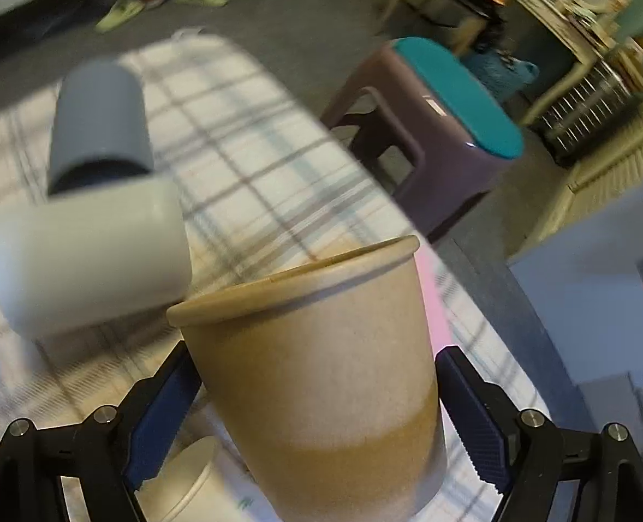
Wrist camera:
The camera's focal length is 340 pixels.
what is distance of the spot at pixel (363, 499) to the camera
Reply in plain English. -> About 7.9cm from the camera.
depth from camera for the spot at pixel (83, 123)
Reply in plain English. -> Roughly 13.8cm.
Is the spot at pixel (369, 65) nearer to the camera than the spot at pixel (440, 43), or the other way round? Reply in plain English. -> The spot at pixel (369, 65) is nearer the lens.
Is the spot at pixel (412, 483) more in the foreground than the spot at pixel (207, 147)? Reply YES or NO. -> YES.
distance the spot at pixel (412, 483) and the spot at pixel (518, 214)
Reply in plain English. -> I get 144.1cm.
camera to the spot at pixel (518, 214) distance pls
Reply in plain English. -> The spot at pixel (518, 214) sits about 124.6cm away.
